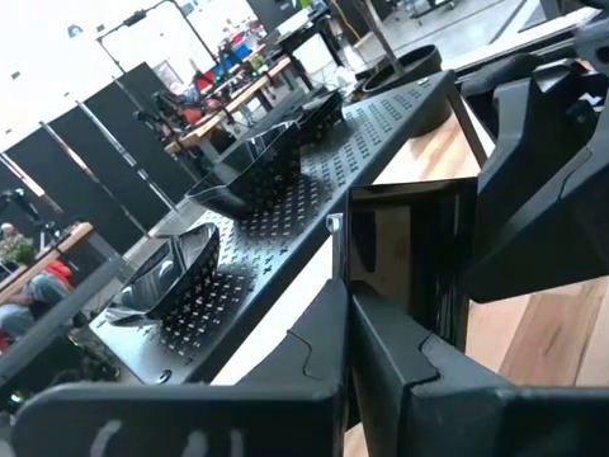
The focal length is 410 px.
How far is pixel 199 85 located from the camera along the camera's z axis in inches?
143.30

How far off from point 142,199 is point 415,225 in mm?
4535

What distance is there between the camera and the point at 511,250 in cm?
11.5

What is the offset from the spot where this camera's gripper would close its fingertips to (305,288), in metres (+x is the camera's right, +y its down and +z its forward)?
(-0.012, 0.049, 0.363)

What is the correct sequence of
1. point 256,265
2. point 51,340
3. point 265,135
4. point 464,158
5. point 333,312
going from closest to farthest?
point 333,312 → point 256,265 → point 265,135 → point 464,158 → point 51,340

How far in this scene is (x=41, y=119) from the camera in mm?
3748

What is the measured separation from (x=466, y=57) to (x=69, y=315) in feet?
9.235

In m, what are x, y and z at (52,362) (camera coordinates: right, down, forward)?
(-1.446, 0.770, 2.371)

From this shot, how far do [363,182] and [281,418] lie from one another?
24.6 cm

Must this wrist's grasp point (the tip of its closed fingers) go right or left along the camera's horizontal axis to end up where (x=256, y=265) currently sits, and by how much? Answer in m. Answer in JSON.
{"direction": "left", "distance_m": 0.042}

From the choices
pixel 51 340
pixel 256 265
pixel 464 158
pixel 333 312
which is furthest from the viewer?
pixel 51 340

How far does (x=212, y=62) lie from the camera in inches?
151.41

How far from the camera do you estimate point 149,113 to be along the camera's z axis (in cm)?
386.3

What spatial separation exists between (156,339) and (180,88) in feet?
12.383

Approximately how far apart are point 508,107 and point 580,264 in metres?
0.073

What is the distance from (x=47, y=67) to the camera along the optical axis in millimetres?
3698

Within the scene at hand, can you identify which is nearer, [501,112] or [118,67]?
[501,112]

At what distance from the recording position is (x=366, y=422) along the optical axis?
0.085 m

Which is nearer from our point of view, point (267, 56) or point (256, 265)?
point (256, 265)

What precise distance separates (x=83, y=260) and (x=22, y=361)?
90.1cm

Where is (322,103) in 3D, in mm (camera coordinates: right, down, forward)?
(18, -118, 388)

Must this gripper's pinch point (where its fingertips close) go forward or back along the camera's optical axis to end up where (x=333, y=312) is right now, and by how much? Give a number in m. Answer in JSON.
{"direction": "back", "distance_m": 0.025}

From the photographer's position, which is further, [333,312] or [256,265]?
[256,265]

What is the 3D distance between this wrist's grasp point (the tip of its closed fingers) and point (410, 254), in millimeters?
27

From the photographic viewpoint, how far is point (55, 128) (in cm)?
390.5

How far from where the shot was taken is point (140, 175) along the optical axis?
4235 millimetres

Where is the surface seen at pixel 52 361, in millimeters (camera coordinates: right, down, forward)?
(-1446, 763, 2371)
